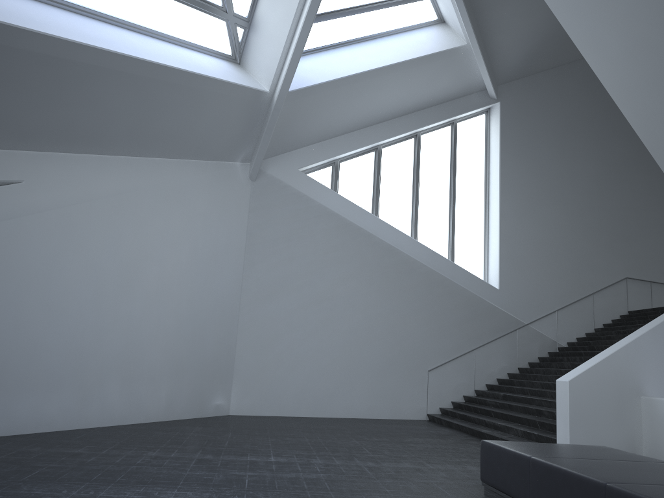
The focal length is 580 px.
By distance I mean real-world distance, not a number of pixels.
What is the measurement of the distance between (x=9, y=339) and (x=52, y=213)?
1988 mm

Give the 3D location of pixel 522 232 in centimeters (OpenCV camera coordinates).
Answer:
(575, -50, 1736)

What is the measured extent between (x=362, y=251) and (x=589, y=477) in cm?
1092

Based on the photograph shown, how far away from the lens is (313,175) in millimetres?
15537

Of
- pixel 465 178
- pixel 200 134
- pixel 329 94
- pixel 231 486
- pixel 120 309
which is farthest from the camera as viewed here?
pixel 465 178

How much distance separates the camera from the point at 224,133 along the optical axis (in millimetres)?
12346

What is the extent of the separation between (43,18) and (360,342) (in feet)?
32.5

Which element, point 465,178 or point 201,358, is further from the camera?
point 465,178

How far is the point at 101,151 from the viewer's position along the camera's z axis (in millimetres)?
9979

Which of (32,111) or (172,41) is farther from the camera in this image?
(172,41)

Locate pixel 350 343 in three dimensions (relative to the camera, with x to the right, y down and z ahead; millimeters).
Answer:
(467, 2386, 14540)

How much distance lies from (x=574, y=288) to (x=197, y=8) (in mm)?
13593

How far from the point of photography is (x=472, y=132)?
59.0ft

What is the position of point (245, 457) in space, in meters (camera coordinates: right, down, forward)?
(-1.15, 2.76, 7.61)

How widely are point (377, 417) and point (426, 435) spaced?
3.11 metres

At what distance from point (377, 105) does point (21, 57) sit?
369 inches

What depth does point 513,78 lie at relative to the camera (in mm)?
18046

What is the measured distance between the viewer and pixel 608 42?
9.56 m

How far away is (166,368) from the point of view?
36.7 feet

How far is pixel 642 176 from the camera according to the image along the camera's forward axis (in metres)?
19.9

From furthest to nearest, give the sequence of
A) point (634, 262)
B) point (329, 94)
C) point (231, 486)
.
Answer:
point (634, 262) > point (329, 94) > point (231, 486)

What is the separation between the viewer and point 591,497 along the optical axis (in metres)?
4.29

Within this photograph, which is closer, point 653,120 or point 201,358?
point 653,120
